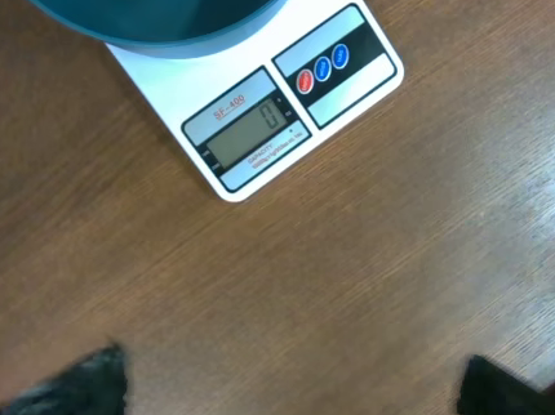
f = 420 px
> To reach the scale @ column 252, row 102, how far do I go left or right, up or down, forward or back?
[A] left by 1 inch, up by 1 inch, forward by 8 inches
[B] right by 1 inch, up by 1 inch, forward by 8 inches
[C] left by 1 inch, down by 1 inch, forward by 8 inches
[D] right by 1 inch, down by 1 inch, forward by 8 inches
A
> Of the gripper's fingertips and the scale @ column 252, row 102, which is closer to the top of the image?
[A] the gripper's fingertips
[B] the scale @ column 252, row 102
B
